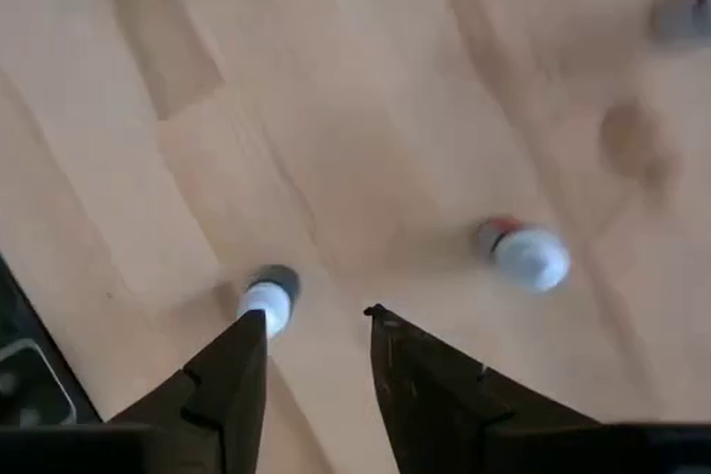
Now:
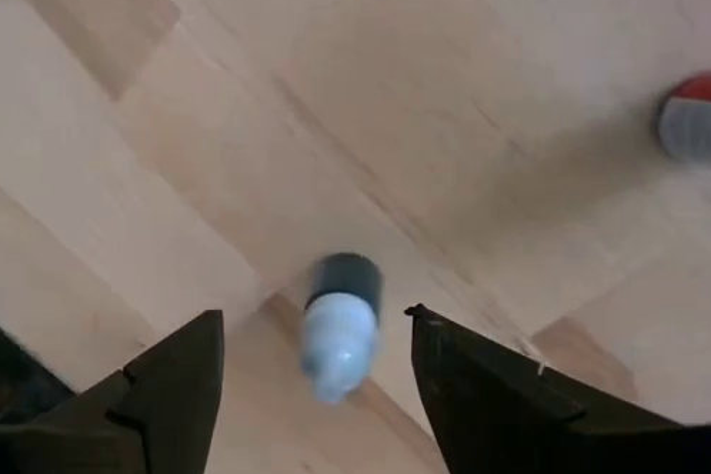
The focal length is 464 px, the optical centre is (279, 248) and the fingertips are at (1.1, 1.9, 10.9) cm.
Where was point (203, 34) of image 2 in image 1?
[234, 103]
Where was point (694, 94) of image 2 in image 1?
[494, 225]
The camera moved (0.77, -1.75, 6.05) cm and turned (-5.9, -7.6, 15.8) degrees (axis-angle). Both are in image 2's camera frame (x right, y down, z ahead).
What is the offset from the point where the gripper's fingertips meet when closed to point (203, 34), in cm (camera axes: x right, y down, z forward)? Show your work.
In image 1: (234, 103)
Lens distortion: small
With the camera's turn undone = (234, 103) rotated by (5.9, 7.6, -15.8) degrees = (249, 61)
Shift in x = 249 − 203 = 46 px
Pixels from centre = 249 − 279 = -30 px
Depth = (focal length × move right − pixels from centre × move ahead) / shift = (464 × 0.77 − (-30) × 6.05) / 46 = (357.28 − (-181.5)) / 46 = 538.78 / 46 = 11.7 cm
Right of the camera = (x − centre x) × depth / focal length = (203 − 279) × 11.7 / 464 = -1.9 cm
Down from the camera = (y − centre y) × depth / focal length = (34 − 248) × 11.7 / 464 = -5.4 cm
From the fingertips = (right, down, depth) − fingertips = (-1.9, -5.4, 11.7) − (1.1, 1.9, 10.9) = (-3.0, -7.3, 0.8) cm
Would closing now pinch that exact spot? no
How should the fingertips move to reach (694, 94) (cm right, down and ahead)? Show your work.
In image 1: (494, 225)
Lens distortion: small
With the camera's turn undone = (494, 225) rotated by (5.9, 7.6, -15.8) degrees = (555, 101)
Shift in x = 555 − 694 = -139 px
Pixels from centre = 555 − 279 = 276 px
Depth = (focal length × move right − pixels from centre × move ahead) / shift = (464 × 0.77 − 276 × 6.05) / (-139) = (357.28 − 1669.8) / (-139) = -1312.52 / (-139) = 9.4 cm
Right of the camera = (x − centre x) × depth / focal length = (694 − 279) × 9.4 / 464 = 8.4 cm
Down from the camera = (y − centre y) × depth / focal length = (94 − 248) × 9.4 / 464 = -3.1 cm
From the fingertips = (right, down, depth) − fingertips = (8.4, -3.1, 9.4) − (1.1, 1.9, 10.9) = (7.3, -5.0, -1.5) cm
Would closing now pinch that exact spot? no
